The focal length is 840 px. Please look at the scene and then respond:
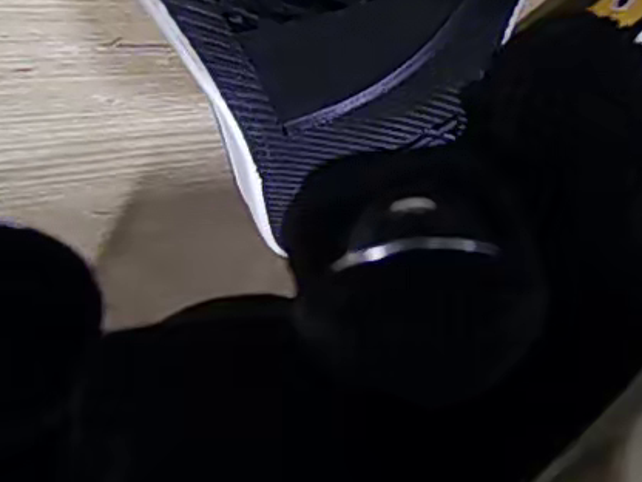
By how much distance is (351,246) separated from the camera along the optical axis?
8.5cm

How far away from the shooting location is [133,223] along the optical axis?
313 millimetres

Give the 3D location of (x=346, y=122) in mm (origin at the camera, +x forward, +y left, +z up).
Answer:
(169, -6, 24)

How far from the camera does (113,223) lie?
1.007 ft

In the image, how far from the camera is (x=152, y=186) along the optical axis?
29.0cm

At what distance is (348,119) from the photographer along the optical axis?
16.8 centimetres

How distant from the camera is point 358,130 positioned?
6.83 inches

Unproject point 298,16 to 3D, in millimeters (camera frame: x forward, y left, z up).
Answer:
(132, 3, 36)

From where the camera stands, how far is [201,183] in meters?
0.301

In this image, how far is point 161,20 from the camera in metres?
0.125

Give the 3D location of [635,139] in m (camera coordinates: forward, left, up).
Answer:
(0.097, -0.038, 0.012)

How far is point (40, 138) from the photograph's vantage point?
239mm
